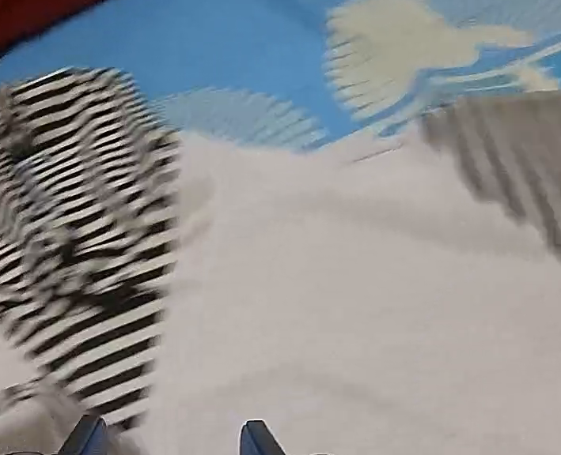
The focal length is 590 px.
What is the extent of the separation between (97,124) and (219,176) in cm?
14.5

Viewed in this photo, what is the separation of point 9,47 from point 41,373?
0.529m

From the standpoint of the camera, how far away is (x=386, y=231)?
0.327 meters

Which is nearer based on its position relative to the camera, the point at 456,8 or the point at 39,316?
the point at 39,316

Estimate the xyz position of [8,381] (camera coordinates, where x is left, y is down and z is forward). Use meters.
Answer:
(0.166, 0.094, 0.329)

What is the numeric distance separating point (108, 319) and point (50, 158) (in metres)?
0.186

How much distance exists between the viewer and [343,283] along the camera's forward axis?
314 millimetres

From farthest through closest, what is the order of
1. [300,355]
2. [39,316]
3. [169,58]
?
[169,58] → [39,316] → [300,355]

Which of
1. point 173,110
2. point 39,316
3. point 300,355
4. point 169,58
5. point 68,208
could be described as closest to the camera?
point 300,355

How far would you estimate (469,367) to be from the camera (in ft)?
0.876

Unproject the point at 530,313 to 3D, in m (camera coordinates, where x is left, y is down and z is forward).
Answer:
(-0.126, 0.039, 0.275)

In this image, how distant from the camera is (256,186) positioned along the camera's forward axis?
1.226 feet

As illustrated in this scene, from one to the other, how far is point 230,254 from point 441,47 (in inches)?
9.18

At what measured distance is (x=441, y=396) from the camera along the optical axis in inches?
10.29

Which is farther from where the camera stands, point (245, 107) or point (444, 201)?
point (245, 107)

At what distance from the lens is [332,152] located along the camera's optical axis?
0.386 metres

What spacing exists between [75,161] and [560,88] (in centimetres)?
36.5

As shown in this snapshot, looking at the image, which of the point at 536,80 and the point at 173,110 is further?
the point at 173,110

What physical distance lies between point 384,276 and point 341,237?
37 millimetres

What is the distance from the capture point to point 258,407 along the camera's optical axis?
0.915 ft

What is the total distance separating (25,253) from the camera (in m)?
0.391

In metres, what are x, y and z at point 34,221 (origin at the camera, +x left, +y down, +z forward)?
(0.180, -0.007, 0.411)

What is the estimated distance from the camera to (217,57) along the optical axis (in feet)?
1.673
